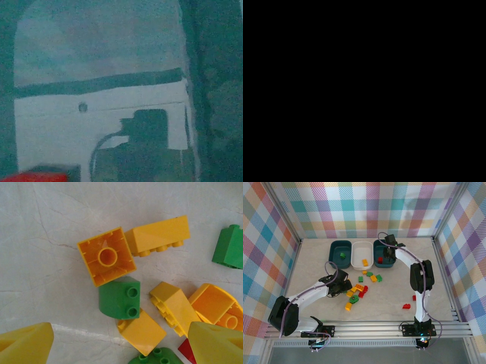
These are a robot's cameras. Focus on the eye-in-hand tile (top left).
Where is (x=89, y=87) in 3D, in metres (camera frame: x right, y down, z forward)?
(-0.021, -0.002, 0.171)

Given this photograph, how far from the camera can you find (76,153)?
0.542 ft

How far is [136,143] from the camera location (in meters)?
0.163

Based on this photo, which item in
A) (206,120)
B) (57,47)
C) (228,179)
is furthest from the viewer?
(57,47)

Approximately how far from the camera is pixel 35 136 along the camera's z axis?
170mm

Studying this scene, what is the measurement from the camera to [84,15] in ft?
0.582

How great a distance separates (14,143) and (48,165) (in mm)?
27

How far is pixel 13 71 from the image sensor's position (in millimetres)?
176

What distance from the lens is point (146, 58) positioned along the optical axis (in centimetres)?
17.0

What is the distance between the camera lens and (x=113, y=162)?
162 millimetres

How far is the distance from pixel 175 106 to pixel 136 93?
0.025 meters

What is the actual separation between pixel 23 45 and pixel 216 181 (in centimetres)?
14.6

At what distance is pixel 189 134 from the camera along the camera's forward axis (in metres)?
0.160

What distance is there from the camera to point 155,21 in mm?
172

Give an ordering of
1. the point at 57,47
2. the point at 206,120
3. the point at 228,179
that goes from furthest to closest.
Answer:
the point at 57,47
the point at 206,120
the point at 228,179

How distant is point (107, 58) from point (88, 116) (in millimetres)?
39

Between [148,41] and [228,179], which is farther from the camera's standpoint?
[148,41]

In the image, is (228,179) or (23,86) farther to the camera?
(23,86)

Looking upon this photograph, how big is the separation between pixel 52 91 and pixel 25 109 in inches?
0.84

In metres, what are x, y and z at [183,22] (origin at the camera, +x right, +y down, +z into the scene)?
(0.040, -0.043, 0.171)

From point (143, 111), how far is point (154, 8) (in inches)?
2.65

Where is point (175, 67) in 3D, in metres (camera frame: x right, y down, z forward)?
(0.034, -0.014, 0.167)

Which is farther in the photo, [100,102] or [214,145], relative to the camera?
[100,102]
